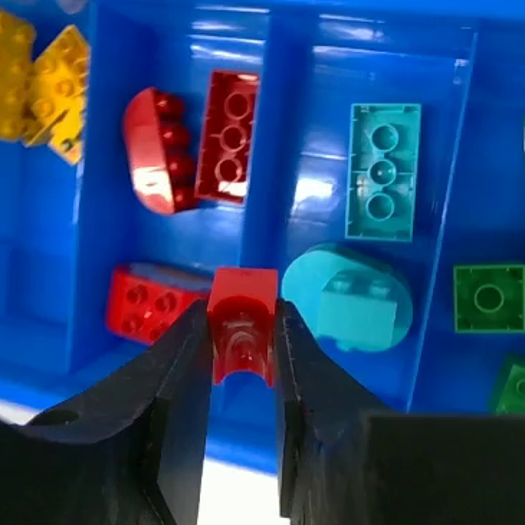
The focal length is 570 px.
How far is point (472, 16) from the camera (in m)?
0.197
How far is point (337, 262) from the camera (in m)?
0.264
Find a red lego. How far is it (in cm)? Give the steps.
Position in the image: (233, 89)
Edge pixels: (219, 198), (235, 73)
Span in the image = sqrt((235 - 219)^2 + (198 - 73)^2) = 126 px
Real span ≈ 6.3 cm
Distance = focal length * real span / span in the image = 570 * 6.3 / 126 = 28.5 cm
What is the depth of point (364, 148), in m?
0.267
